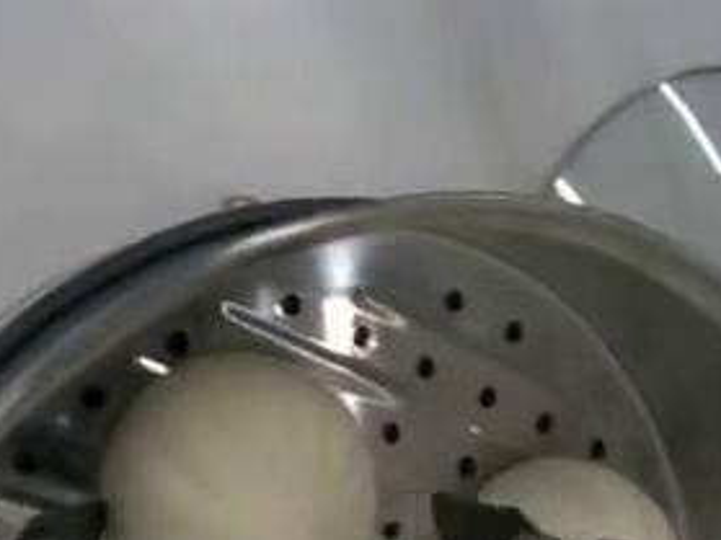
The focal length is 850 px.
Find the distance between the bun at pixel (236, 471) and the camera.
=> 22.7cm or so.
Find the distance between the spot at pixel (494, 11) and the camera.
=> 45.7cm or so.
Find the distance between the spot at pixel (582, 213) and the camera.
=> 20.5cm or so.
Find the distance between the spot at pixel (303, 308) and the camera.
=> 25.2cm or so.
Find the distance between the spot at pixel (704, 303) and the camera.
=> 22.6cm or so.
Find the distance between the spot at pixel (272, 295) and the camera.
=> 24.7cm or so.
